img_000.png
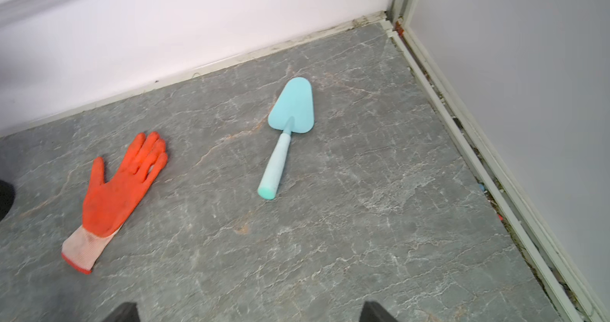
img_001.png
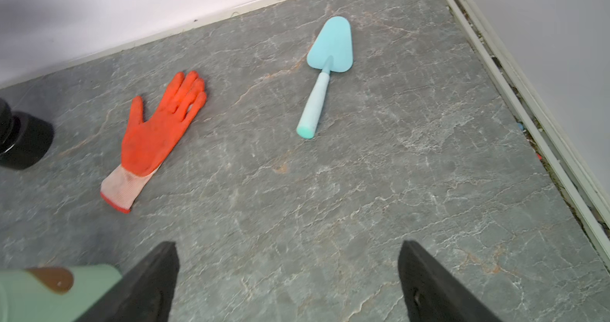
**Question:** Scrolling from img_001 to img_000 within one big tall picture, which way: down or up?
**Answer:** up

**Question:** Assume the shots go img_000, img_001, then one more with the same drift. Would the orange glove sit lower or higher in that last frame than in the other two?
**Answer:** higher

